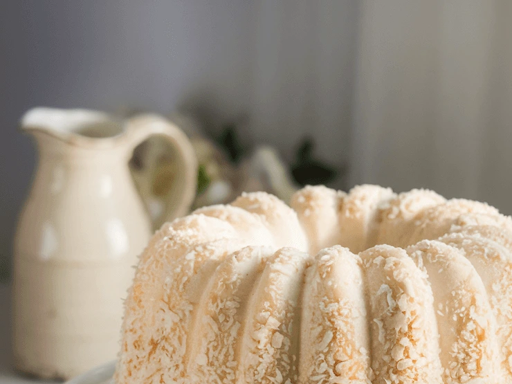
Sanity check: how long is the white ceramic pitcher really?
1: 0.06 meters
2: 0.03 meters
3: 0.12 meters
4: 0.23 meters
Answer: 4
When you look at this photo, can you tell me which of the two, the bundt cake or the white ceramic pitcher, is positioned farther away from the camera that took it?
1: the bundt cake
2: the white ceramic pitcher
Answer: 2
